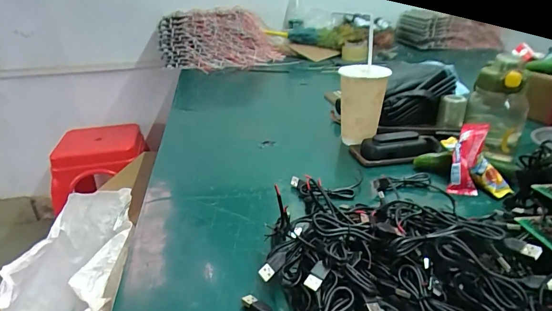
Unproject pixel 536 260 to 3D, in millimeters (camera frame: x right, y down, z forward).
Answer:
(237, 96, 333)

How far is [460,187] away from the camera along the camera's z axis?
21.29 inches

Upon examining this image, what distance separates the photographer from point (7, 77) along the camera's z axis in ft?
4.382

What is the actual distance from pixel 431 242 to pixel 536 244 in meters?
0.100

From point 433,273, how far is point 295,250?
0.428 ft

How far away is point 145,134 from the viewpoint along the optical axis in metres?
1.574

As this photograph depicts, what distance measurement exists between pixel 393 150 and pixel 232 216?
31.2cm

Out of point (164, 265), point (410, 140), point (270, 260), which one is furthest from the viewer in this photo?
point (410, 140)

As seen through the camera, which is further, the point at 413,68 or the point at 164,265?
the point at 413,68

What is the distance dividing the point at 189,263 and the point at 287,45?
1.167 m

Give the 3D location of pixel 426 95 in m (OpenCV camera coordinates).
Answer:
(0.302, -0.121, 0.729)

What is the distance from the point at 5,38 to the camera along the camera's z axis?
1.298m

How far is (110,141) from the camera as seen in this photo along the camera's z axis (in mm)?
1372

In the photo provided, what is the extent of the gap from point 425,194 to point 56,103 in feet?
4.488

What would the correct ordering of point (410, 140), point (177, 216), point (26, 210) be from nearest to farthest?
1. point (177, 216)
2. point (410, 140)
3. point (26, 210)

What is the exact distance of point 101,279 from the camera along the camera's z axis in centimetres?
48.0

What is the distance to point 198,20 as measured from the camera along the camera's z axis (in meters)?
1.204

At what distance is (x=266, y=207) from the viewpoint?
48.8 centimetres

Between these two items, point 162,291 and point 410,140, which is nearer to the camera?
point 162,291

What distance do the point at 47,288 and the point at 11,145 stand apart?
3.662 feet

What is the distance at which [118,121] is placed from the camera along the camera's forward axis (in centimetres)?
146.9

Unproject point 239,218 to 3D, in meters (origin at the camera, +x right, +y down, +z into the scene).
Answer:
(-0.047, 0.081, 0.468)

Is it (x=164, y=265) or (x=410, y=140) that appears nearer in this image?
(x=164, y=265)
